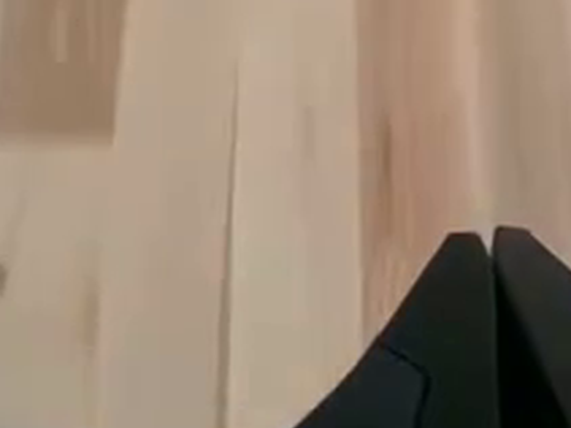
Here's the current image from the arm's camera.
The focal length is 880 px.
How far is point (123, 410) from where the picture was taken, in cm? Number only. 29.5
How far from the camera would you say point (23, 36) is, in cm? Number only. 33.9
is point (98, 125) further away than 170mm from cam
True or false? true
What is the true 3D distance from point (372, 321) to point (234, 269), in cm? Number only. 5.0
